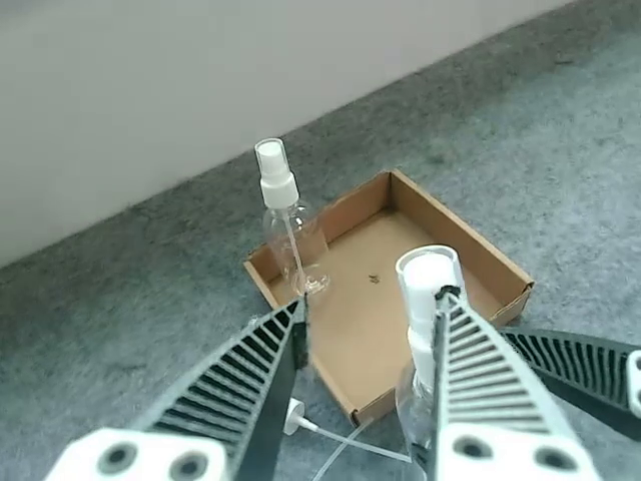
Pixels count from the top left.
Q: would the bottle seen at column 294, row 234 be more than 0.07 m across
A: No
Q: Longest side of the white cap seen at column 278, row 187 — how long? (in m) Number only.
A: 0.045
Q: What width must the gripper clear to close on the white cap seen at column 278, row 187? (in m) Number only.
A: 0.018
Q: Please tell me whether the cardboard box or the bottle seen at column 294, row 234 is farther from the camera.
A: cardboard box
